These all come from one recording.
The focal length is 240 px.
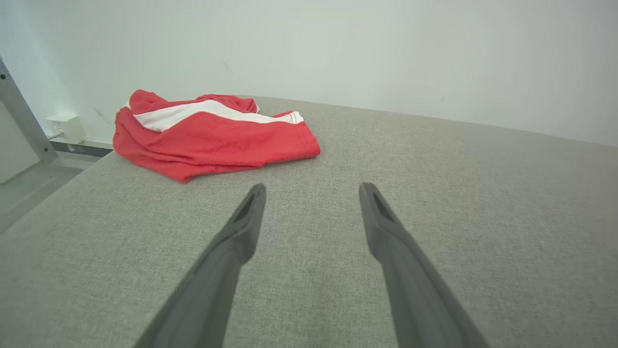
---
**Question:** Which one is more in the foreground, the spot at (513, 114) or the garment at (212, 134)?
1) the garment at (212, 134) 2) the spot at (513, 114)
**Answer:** 1

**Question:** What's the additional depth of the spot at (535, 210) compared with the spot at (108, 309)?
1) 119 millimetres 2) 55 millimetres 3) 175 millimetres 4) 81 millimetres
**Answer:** 4

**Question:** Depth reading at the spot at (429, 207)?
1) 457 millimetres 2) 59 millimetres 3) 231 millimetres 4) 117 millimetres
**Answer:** 3

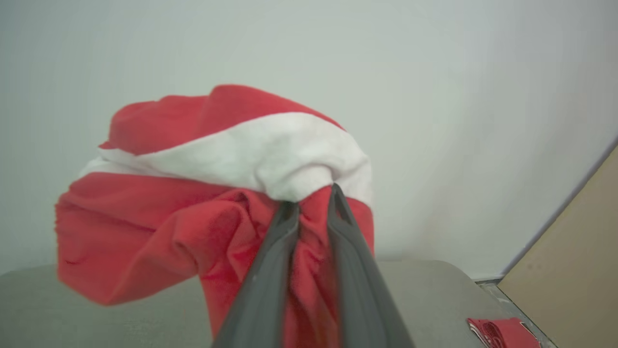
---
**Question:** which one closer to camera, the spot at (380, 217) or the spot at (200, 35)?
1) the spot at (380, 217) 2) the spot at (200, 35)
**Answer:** 2

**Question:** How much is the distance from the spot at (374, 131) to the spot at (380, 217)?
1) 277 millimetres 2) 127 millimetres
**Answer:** 1

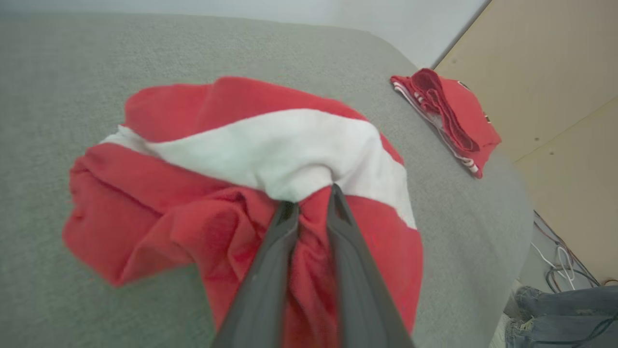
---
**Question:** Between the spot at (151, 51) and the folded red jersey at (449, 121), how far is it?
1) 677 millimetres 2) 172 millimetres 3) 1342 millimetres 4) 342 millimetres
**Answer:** 4

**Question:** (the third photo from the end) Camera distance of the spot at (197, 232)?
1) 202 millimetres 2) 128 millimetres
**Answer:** 1

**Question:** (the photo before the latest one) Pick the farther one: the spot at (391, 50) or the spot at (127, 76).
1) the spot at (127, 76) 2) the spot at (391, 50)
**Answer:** 2

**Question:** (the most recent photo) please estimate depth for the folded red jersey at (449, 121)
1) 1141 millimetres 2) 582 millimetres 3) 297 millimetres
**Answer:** 3

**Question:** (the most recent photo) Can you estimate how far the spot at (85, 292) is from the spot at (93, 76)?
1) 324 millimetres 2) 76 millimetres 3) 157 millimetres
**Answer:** 3

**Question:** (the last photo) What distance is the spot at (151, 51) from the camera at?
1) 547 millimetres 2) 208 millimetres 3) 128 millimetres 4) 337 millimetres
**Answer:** 2

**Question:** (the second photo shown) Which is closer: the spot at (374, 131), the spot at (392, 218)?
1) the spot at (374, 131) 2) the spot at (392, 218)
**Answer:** 1

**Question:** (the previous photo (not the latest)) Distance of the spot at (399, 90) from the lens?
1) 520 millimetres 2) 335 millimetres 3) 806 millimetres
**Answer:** 1

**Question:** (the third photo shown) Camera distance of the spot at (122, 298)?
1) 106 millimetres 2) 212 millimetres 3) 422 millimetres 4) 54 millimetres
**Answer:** 1

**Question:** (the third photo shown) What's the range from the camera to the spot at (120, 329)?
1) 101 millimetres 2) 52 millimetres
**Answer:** 1

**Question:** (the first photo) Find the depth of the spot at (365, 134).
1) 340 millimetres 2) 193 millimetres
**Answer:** 1

